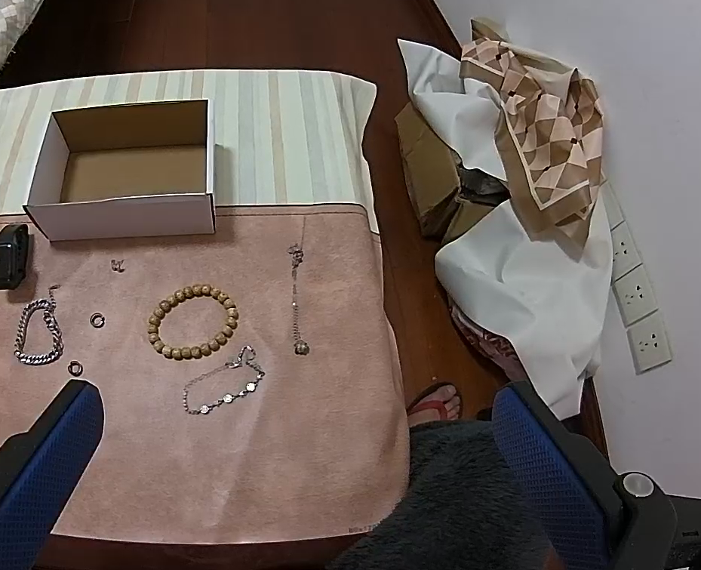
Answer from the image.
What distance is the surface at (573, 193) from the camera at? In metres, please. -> 0.742 metres
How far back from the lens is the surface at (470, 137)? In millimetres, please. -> 892 millimetres
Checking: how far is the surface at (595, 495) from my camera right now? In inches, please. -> 2.7 inches
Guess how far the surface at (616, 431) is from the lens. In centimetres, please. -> 80.4 centimetres
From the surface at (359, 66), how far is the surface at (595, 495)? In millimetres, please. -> 1335 millimetres
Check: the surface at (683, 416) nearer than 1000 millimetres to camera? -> yes
